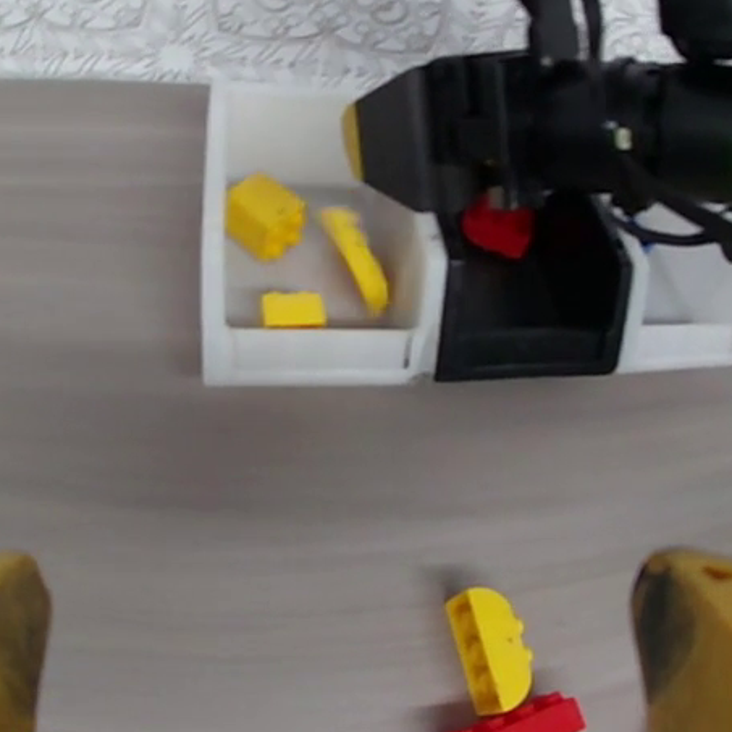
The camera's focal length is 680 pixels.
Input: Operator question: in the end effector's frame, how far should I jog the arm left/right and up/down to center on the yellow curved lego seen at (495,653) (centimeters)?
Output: It's 7.4 cm to the right and 18.7 cm down in the gripper's frame.
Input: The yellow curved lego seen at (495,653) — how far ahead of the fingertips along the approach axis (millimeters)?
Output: About 95 mm along the axis.
